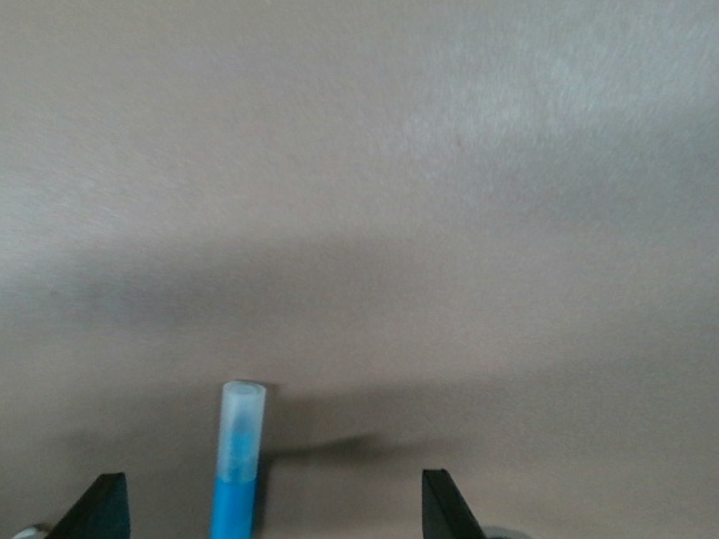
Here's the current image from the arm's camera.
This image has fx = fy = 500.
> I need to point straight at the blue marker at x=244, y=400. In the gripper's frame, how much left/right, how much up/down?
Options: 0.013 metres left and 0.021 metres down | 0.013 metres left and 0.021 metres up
0.013 metres left and 0.021 metres up
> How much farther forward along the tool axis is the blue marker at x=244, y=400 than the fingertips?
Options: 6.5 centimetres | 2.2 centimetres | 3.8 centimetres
2.2 centimetres
